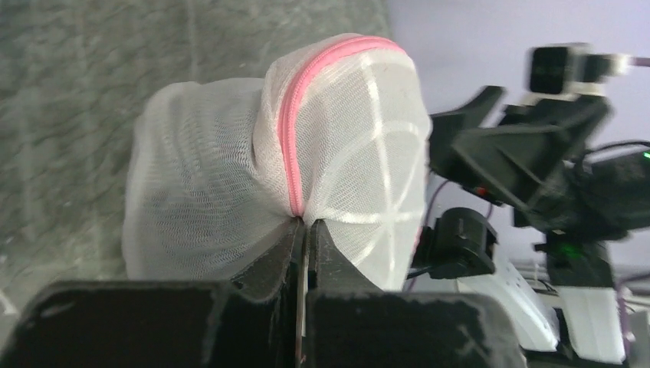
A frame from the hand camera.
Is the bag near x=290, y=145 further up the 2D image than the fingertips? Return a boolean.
True.
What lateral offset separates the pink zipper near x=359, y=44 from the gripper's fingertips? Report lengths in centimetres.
The left/right displacement of the pink zipper near x=359, y=44 relative to the tool tip is 2.0 cm right.
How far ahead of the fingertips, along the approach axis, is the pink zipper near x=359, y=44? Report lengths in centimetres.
Along the gripper's pointing direction, the pink zipper near x=359, y=44 lies ahead of the fingertips by 5.2 cm.
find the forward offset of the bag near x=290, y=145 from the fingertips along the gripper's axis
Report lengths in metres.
Depth-wise, along the approach, the bag near x=290, y=145 lies in front of the fingers by 0.010 m.
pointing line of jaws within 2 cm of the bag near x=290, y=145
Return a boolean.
False
